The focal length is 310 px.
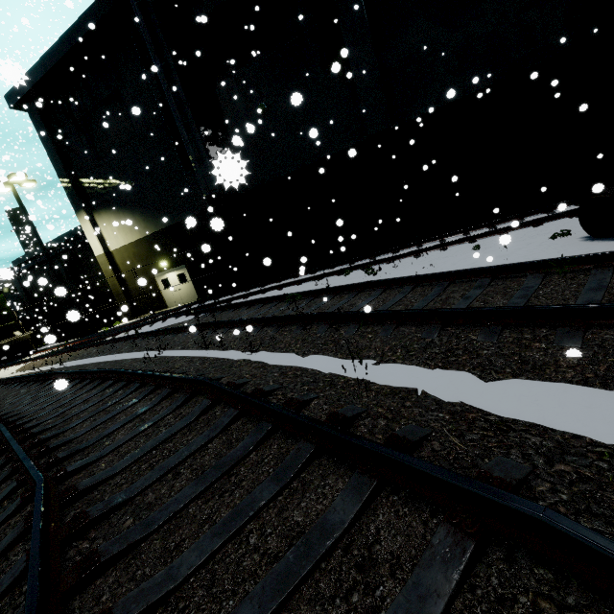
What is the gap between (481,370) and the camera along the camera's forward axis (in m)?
3.32

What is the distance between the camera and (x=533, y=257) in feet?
21.7

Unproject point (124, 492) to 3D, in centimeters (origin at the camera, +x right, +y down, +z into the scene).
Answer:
(-181, 184, 304)

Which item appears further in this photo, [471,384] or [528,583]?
[471,384]

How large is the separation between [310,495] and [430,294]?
15.4ft

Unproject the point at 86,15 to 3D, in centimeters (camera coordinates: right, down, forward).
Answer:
(-1114, -1473, 1553)

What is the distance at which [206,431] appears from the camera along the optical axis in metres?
3.69

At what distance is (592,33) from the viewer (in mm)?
10320

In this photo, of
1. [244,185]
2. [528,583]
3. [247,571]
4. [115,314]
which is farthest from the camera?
[115,314]

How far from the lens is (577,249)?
244 inches

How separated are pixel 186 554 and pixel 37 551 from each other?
1182 millimetres

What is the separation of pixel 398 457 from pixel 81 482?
11.5ft

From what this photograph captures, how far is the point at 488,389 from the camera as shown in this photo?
9.80 feet

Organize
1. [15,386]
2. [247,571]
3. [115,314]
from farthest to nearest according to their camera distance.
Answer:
[115,314] > [15,386] > [247,571]

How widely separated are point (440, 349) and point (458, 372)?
1.77 feet

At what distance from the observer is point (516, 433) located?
237cm

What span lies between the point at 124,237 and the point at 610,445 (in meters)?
24.5

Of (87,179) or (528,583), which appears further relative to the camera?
(87,179)

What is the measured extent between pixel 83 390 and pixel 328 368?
640 cm

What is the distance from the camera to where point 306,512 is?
87.8 inches

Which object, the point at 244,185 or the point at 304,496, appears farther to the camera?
the point at 244,185

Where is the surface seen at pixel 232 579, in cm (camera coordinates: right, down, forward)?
(-47, 172, 193)

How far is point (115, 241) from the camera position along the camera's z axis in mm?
21328
